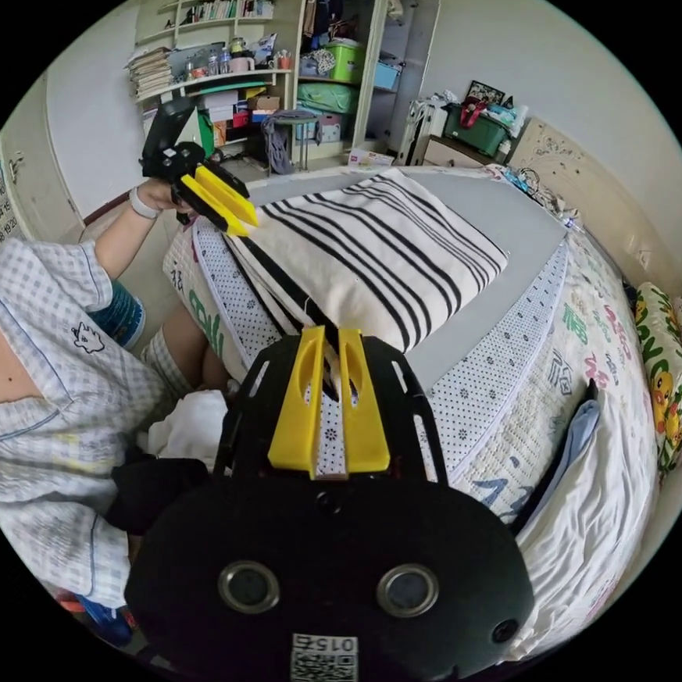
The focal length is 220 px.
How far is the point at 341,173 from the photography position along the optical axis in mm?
492

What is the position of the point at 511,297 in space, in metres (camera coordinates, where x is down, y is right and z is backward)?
(-0.080, 0.326, -0.346)

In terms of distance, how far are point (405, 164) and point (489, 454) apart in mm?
2729

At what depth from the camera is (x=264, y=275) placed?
10.39 inches

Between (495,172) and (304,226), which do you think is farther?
(495,172)

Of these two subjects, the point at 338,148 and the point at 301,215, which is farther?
the point at 338,148

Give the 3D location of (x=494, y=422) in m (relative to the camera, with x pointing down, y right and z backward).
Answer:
(0.105, 0.198, -0.236)

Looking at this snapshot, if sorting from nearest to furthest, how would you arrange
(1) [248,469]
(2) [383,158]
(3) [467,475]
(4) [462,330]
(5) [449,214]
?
1. (1) [248,469]
2. (3) [467,475]
3. (4) [462,330]
4. (5) [449,214]
5. (2) [383,158]

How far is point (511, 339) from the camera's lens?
0.30m

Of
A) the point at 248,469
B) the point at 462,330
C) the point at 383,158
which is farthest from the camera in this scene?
the point at 383,158

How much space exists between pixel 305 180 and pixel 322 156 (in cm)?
245.8

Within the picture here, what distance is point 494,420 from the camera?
0.24m

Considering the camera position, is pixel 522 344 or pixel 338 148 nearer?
pixel 522 344

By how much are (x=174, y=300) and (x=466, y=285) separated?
1.31 m

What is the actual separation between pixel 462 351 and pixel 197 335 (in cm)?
58.7

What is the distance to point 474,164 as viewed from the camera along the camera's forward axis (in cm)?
133.8

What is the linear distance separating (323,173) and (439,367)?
54.2cm

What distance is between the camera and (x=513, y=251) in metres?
0.44

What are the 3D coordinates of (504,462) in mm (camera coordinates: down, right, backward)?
(156, 212, -217)

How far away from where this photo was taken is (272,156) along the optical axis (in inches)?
61.41

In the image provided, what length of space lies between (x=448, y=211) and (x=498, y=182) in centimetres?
121.2

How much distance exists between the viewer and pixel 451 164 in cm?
148.7

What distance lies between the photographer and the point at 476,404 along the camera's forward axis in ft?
0.80
